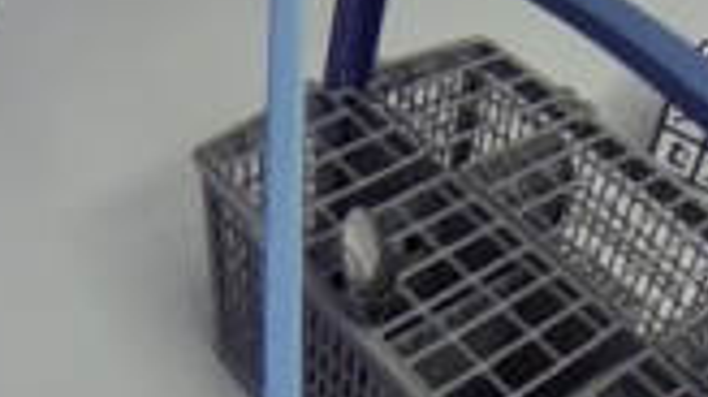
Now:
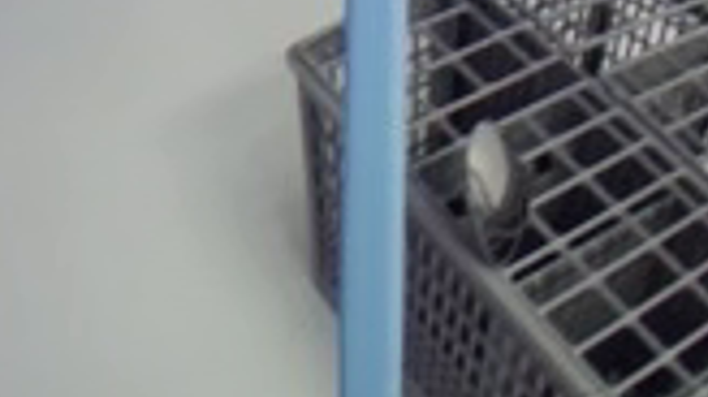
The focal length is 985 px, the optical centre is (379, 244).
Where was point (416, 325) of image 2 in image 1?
[308, 384]
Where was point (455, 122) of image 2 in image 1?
[334, 210]
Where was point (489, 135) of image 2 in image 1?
[363, 220]
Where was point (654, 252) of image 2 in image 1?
[503, 313]
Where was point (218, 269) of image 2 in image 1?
[131, 345]
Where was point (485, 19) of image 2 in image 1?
[362, 122]
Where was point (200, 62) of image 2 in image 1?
[112, 160]
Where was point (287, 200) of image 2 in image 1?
[191, 284]
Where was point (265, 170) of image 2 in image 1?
[171, 257]
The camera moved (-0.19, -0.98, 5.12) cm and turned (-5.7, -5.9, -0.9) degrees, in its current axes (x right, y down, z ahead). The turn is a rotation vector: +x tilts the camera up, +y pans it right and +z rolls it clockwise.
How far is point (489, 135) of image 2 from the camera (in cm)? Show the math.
In image 1: (363, 220)
Lens distortion: small
Without the rotation = (363, 220) rotated by (5.7, 5.9, 0.9) degrees = (466, 122)
Parallax in x = 466 - 489 = -23 px
Pixels from centre = 466 - 379 = 87 px
Depth = (focal length * move right - pixels from centre * move ahead) / parallax = (985 * (-0.19) - 87 * 5.12) / (-23) = (-187.15 - 445.44) / (-23) = -632.59 / (-23) = 27.5 cm
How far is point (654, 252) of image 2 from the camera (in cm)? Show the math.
In image 1: (503, 313)
Lens distortion: too large to triangulate
Estimated depth ≈ 25.5 cm
